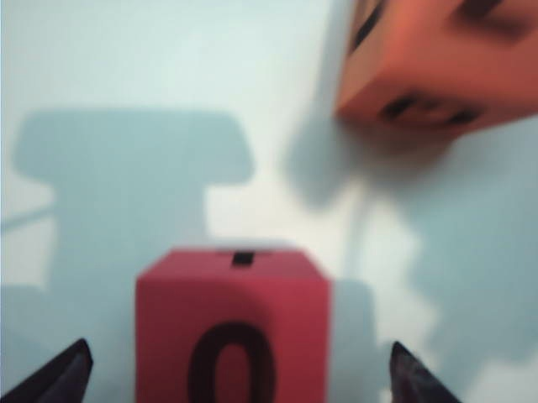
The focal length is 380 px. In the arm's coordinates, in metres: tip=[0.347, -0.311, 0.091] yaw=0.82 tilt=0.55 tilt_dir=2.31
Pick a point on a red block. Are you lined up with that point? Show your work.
Red block: pixel (232, 323)
Where the gripper would land: (239, 350)
Offset right in the image ≈ -0.002 m
Offset up in the image ≈ 0.008 m
Image right, in the arm's axes = (cos(yaw), sin(yaw)) = (cos(0.82), sin(0.82)) = (0.682, 0.731)
Image up, in the arm's axes = (-sin(yaw), cos(yaw)) = (-0.731, 0.682)
Move = offset right · image right + offset up · image up = -0.002 · (0.682, 0.731) + 0.008 · (-0.731, 0.682) = (-0.007, 0.004) m
Target = tip + move = (0.347, -0.311) + (-0.007, 0.004) = (0.340, -0.307) m
Distance to move = √((-0.007)² + 0.004²) = 0.008 m
Lined up (within 0.02 m)? 0.008 < 0.02, so yes
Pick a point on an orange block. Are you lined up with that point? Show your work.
Orange block: pixel (435, 66)
Where the gripper would land: (239, 350)
Offset right in the image ≈ 0.048 m
Offset up in the image ≈ 0.073 m
Image right, in the arm's axes = (cos(yaw), sin(yaw)) = (cos(0.82), sin(0.82)) = (0.682, 0.731)
Image up, in the arm's axes = (-sin(yaw), cos(yaw)) = (-0.731, 0.682)
Move = offset right · image right + offset up · image up = 0.048 · (0.682, 0.731) + 0.073 · (-0.731, 0.682) = (-0.021, 0.085) m
Target = tip + move = (0.347, -0.311) + (-0.021, 0.085) = (0.326, -0.226) m
Distance to move = √((-0.021)² + 0.085²) = 0.088 m
Lined up (within 0.02 m)? 0.088 ≥ 0.02, so no
